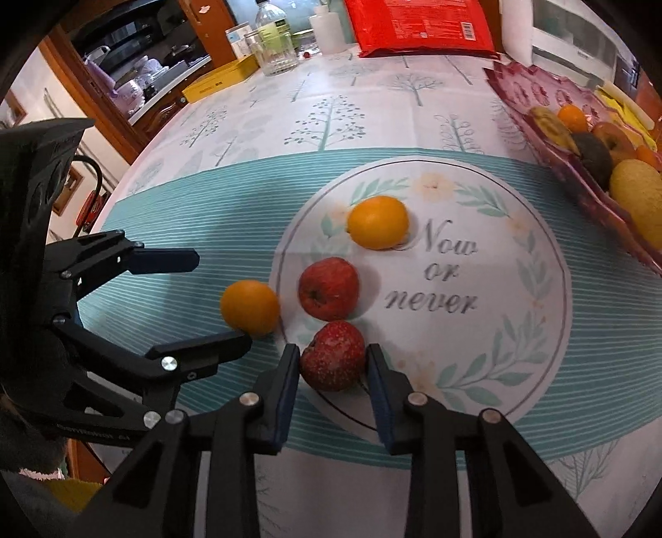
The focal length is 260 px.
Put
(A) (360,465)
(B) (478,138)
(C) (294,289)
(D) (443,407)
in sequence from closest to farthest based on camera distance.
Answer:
(D) (443,407), (A) (360,465), (C) (294,289), (B) (478,138)

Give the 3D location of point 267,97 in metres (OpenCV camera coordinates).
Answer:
(-0.101, -0.295, 0.309)

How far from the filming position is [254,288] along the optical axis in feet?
0.43

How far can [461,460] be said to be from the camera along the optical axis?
0.314 ft

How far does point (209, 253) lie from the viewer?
18.9 cm

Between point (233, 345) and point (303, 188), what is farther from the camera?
point (303, 188)

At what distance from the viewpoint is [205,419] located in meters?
0.07

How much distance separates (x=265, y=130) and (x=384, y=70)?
22.0 cm

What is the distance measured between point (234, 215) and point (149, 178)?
25.7cm

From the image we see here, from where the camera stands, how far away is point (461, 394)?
0.11m

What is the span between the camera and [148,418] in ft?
0.21

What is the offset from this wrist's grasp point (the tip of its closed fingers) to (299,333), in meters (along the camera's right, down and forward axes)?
(-0.020, -0.008, 0.015)

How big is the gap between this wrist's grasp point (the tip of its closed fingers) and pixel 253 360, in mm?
52

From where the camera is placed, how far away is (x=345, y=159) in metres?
0.20

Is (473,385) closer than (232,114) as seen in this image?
Yes

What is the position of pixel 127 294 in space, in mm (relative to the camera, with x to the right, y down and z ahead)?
(-216, 10, 203)

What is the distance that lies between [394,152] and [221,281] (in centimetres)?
17.5

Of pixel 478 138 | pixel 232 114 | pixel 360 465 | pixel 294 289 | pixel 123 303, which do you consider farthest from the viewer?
pixel 232 114

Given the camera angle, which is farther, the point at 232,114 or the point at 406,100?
the point at 232,114

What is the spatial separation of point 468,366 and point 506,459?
0.08m

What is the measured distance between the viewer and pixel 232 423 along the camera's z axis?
0.203ft

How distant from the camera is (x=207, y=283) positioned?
177 millimetres

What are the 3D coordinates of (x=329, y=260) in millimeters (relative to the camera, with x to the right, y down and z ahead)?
(-1, -12, 126)

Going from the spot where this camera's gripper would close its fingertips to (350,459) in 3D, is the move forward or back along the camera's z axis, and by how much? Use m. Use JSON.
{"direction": "back", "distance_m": 0.020}

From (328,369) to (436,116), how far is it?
0.846 feet

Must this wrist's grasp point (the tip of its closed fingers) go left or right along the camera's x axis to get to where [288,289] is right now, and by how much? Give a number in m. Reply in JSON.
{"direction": "left", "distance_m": 0.028}

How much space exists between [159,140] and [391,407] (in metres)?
0.61
